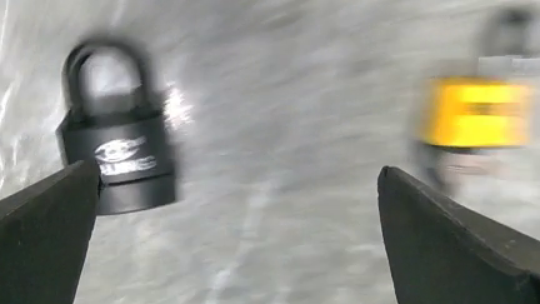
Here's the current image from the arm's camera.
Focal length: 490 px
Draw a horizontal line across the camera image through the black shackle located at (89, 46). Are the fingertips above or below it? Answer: Below
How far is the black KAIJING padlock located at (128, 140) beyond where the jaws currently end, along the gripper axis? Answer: 2.5 in
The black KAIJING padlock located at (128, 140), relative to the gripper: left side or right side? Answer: Left
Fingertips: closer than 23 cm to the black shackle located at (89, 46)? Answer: Yes
